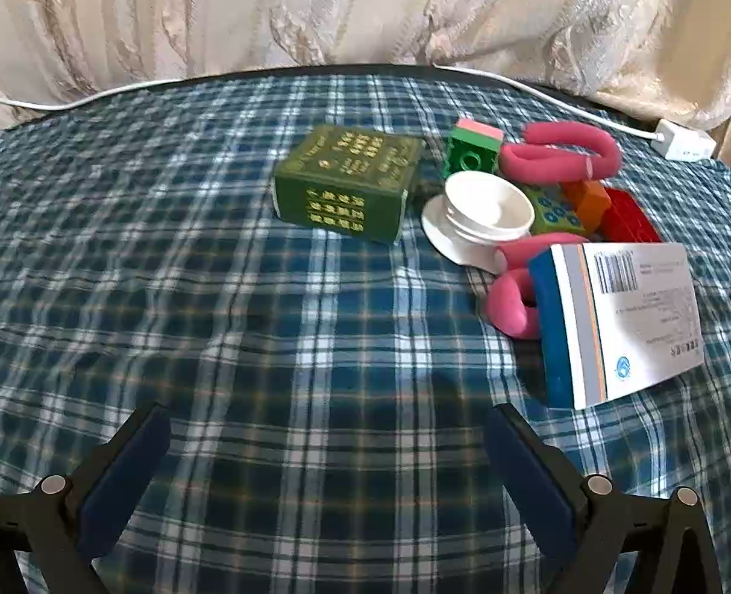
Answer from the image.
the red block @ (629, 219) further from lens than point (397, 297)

yes

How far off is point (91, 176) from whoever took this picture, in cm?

Somewhere near 22.3 centimeters.

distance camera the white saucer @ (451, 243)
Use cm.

Estimated at 18.4 centimeters.

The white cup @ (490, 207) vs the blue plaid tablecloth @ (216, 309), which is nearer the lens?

The blue plaid tablecloth sits closer.

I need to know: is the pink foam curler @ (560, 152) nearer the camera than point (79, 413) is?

no

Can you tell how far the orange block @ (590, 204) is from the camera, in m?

Somewhere near 0.190 meters.

